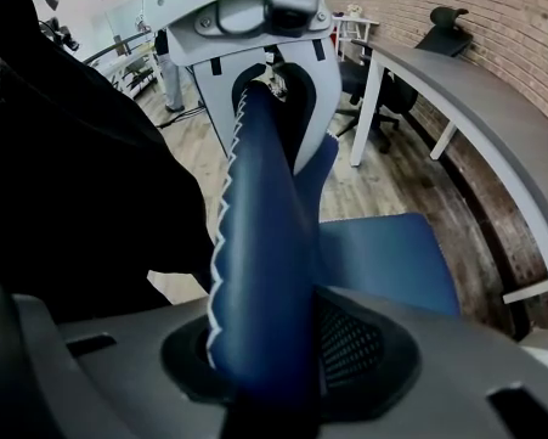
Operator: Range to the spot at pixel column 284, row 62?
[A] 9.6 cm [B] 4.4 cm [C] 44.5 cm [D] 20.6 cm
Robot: A
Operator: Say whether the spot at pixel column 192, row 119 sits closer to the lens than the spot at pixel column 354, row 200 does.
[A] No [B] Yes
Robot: A
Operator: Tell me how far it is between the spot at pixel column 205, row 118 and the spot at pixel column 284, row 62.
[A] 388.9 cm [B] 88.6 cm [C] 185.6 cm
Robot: C
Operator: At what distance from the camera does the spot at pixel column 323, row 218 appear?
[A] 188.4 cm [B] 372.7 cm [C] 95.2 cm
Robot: C
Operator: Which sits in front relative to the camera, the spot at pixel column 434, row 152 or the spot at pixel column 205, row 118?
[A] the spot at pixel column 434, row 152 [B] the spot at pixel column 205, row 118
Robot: A
